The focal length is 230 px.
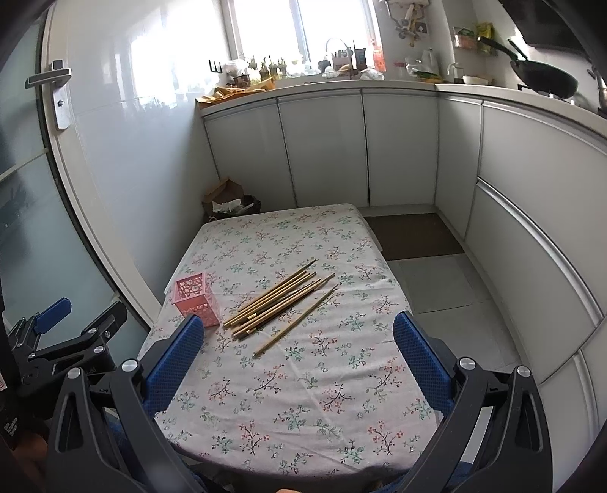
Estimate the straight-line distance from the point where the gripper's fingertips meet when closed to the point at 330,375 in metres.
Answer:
0.285

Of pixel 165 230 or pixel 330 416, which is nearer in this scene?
pixel 330 416

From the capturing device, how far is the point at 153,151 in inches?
26.31

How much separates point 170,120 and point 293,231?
0.696 metres

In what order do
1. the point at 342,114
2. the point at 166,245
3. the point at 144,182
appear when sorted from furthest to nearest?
the point at 342,114, the point at 166,245, the point at 144,182

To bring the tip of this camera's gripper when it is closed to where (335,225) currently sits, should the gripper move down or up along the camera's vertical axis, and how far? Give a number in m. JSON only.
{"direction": "up", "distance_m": 0.118}

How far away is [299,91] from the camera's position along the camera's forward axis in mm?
891

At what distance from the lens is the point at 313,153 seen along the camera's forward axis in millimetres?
1081

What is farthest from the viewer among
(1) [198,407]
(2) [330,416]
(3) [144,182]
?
(3) [144,182]

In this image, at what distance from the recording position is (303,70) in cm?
127.2

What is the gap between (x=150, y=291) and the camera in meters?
0.519

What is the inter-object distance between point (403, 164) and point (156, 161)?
3.710 ft

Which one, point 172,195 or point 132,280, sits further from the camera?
point 172,195

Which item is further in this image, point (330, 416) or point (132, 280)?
point (132, 280)

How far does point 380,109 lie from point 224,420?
1.243 m

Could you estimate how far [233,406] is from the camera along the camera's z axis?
0.322m

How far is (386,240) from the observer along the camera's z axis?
3.685 feet

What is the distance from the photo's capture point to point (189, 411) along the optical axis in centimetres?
31.1

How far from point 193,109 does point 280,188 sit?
2.073 feet

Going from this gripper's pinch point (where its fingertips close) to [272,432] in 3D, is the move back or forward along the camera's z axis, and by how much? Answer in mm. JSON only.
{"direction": "forward", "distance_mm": 151}

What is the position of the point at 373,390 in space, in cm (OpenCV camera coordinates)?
(11.9, 22.2, 31.4)

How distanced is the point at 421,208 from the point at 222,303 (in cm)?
118.1

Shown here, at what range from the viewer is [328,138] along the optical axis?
3.379 feet

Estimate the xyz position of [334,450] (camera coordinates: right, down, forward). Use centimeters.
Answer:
(5.0, 28.7, 24.3)

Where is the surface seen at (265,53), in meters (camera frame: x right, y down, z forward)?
(-0.240, -1.403, 1.198)

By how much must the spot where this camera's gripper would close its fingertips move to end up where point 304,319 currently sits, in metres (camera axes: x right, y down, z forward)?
(0.009, 0.102, 0.334)

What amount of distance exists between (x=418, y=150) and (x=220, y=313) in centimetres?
114.7
